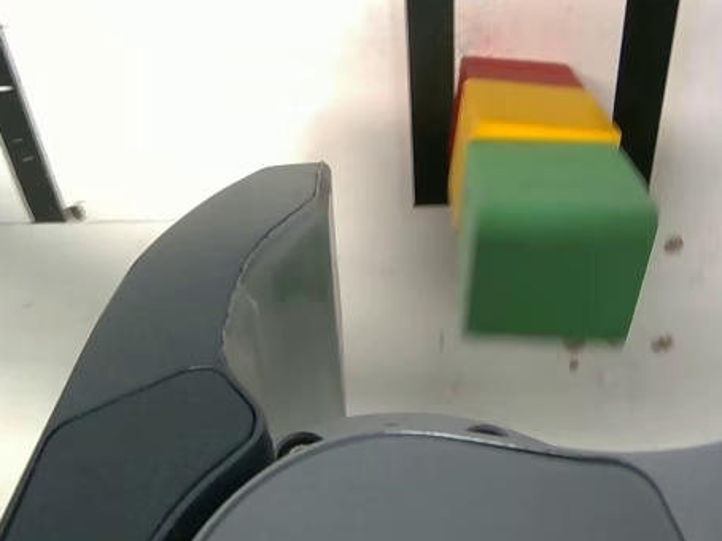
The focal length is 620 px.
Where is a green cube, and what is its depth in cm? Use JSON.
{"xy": [558, 217], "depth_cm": 14.5}
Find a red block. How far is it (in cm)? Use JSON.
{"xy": [547, 73], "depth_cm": 22.0}
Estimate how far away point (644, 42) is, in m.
0.230
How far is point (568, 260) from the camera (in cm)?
14.8
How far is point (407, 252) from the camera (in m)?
0.289
